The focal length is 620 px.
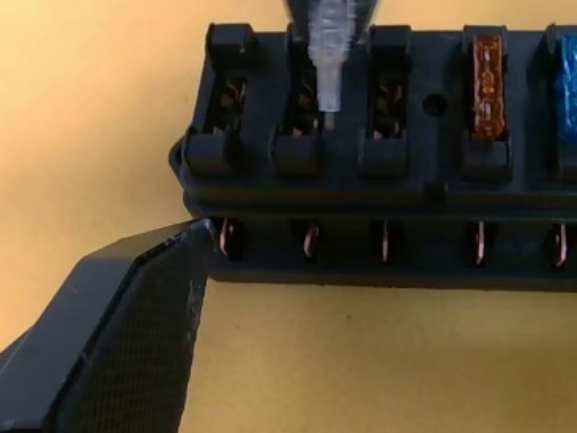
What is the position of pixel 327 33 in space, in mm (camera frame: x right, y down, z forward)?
(6, -30, 101)

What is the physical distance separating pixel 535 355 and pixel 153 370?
0.073 m

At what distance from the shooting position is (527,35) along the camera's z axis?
114 mm

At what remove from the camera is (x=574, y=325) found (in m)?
0.114

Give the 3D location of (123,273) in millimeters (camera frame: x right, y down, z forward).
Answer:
(-19, 7, 75)

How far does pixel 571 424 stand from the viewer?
0.107m

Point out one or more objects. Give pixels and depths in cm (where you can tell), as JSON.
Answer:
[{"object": "fuse box", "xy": [445, 155], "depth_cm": 10.8}, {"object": "clear fuse", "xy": [331, 33]}]

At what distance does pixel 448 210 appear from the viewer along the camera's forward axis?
10.8 cm

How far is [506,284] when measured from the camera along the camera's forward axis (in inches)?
4.42

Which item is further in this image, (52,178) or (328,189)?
(52,178)

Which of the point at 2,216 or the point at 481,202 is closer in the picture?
the point at 481,202

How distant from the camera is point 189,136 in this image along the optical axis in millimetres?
106

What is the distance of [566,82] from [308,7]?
0.046 m

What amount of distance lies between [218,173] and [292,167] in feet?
0.042

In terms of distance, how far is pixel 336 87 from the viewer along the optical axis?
0.110 metres

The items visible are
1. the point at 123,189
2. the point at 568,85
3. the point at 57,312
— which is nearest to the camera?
the point at 57,312

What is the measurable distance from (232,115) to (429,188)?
4.1 cm

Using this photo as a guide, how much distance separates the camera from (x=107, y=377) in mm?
67
